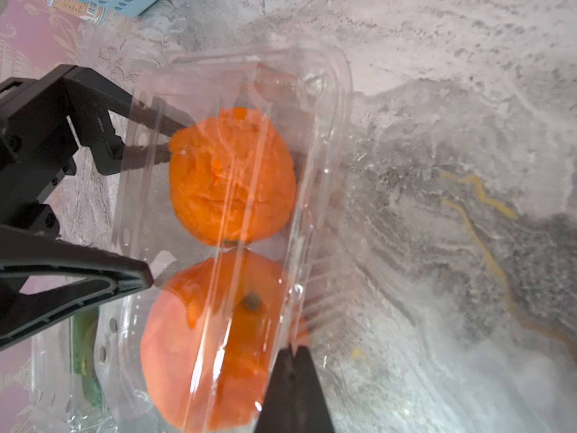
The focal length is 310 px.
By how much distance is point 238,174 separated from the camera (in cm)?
14.3

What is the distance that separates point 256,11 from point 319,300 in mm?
179

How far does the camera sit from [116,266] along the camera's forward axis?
134 mm

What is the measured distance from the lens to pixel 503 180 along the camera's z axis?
0.353 ft

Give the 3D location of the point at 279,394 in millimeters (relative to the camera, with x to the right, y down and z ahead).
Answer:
(-2, 40, 78)

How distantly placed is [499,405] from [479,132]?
3.47 inches

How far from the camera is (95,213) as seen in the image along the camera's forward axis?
1.423ft

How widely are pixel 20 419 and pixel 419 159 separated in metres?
0.879

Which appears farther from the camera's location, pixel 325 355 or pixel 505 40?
pixel 325 355

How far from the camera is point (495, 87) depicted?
0.108m

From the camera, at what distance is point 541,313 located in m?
0.101

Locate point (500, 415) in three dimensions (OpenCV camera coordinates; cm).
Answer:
(7.1, 6.2, 10.9)

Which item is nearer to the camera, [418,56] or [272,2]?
[418,56]

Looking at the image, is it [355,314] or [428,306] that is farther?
[355,314]

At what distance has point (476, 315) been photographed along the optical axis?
0.373ft

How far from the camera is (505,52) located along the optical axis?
106mm

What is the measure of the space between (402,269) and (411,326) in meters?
0.021

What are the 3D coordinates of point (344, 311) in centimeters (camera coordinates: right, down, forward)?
(2.7, 4.2, 15.2)

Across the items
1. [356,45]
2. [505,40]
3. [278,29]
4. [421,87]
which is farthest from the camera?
[278,29]

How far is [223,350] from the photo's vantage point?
0.138 m

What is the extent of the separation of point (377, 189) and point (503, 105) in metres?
0.055

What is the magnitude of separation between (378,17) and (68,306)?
189mm

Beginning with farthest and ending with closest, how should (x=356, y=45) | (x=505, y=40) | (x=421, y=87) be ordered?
(x=356, y=45), (x=421, y=87), (x=505, y=40)
